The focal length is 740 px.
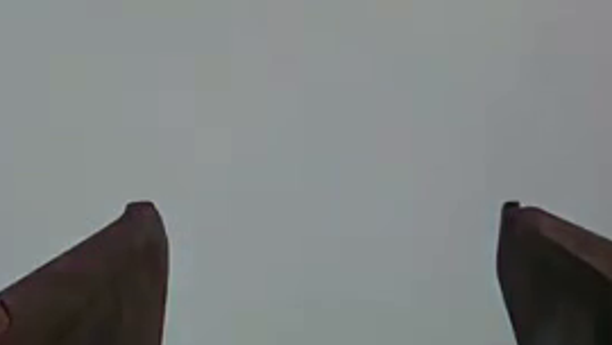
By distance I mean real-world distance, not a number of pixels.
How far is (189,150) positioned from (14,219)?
5.8cm

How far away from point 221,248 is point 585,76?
0.699 ft

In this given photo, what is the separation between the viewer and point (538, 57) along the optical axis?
1.116ft

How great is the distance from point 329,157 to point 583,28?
175mm

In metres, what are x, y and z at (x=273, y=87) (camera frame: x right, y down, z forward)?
(-0.012, -0.030, 0.259)

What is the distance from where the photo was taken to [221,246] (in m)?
0.234

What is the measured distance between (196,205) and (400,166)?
0.086m

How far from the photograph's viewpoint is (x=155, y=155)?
23.0 centimetres

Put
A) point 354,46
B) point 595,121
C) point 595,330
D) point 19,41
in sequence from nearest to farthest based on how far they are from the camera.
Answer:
point 595,330
point 19,41
point 354,46
point 595,121

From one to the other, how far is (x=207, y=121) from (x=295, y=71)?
0.043 m

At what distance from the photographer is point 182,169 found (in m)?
0.233

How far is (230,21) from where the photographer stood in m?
0.257

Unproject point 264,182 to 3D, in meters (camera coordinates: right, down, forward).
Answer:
(-0.014, 0.003, 0.248)

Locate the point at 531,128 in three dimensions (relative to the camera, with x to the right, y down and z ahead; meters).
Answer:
(0.098, -0.020, 0.324)

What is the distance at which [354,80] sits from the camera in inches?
11.00

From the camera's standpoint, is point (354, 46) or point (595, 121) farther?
point (595, 121)

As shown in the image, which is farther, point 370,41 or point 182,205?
point 370,41

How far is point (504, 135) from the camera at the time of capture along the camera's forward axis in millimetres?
315

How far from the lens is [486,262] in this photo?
291mm

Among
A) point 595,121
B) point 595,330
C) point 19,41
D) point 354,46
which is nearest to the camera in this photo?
point 595,330

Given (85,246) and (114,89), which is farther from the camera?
(114,89)

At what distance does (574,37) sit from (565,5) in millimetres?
17

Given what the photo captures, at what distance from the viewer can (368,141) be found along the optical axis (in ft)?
0.903
